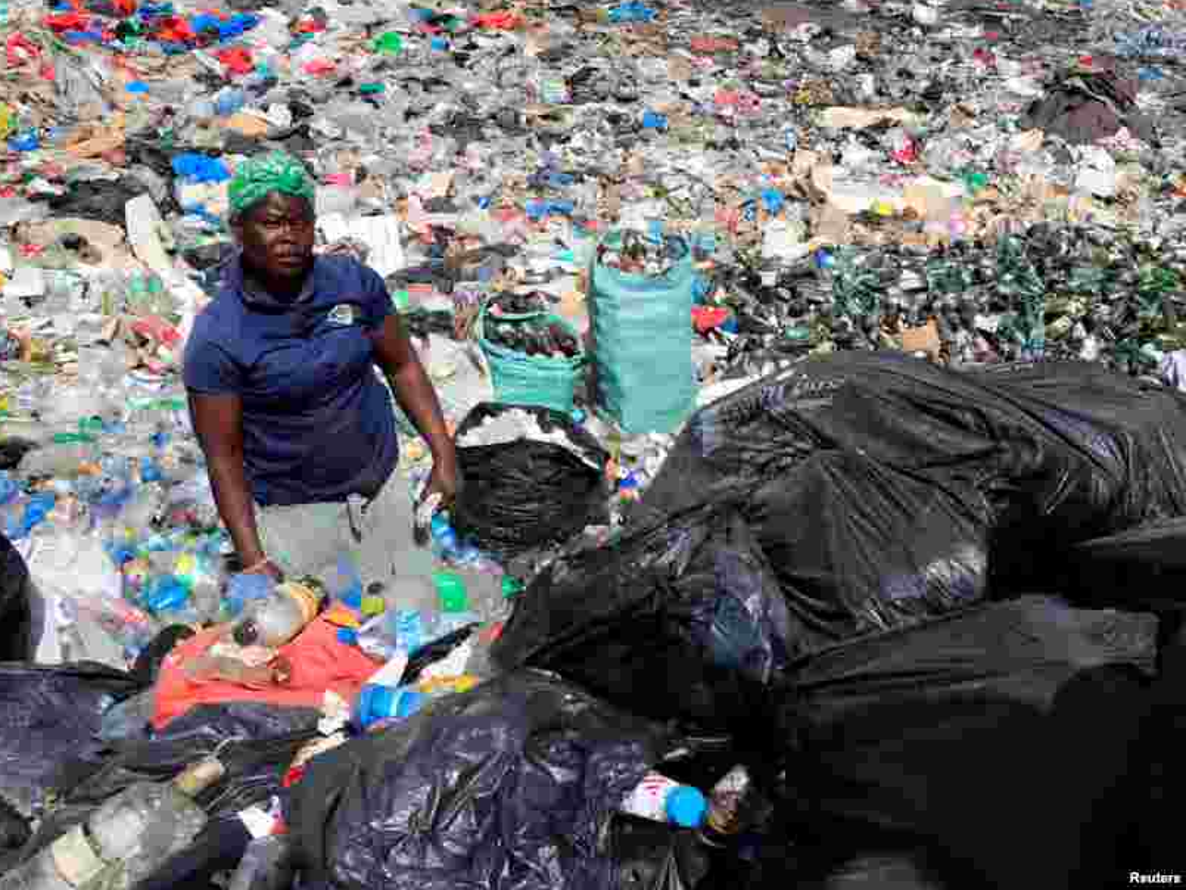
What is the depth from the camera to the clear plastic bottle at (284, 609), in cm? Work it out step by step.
Edge pixels: (234, 641), (320, 591)
Actual size across the view: about 24.3 cm
Apparent size = sqrt((320 - 234)^2 + (641 - 591)^2) = 99 px
Focal length: about 1260 px
Distance = focal length * actual size / apparent size = 1260 * 24.3 / 99 = 309.3 cm
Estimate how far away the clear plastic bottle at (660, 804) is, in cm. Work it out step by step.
Edge pixels: (626, 795), (708, 815)
Actual size across the view: about 14.9 cm
Apparent size = sqrt((708 - 626)^2 + (815 - 795)^2) = 84 px
Distance = focal length * actual size / apparent size = 1260 * 14.9 / 84 = 223.5 cm
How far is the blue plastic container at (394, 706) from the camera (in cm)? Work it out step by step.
Edge pixels: (351, 720), (427, 695)
Actual size across the view: about 17.2 cm
Apparent size = sqrt((427 - 351)^2 + (720 - 695)^2) = 80 px
Distance = focal length * actual size / apparent size = 1260 * 17.2 / 80 = 270.9 cm
